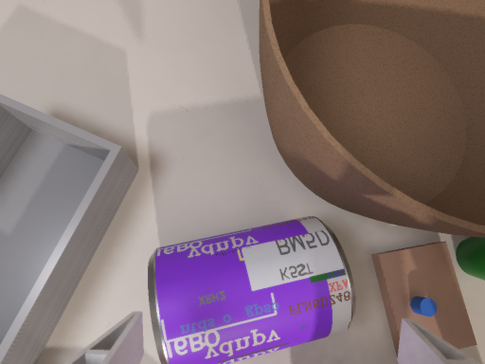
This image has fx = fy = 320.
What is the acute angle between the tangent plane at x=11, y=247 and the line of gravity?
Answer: 90 deg
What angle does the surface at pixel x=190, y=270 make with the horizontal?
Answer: 32 deg
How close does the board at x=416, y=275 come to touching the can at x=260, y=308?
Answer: 5 centimeters
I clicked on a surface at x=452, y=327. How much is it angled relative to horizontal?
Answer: 0 deg
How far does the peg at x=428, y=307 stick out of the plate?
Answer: 1 centimeter
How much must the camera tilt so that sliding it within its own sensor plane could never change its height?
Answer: 15 deg
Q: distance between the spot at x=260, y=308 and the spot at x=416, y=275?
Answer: 14 centimeters
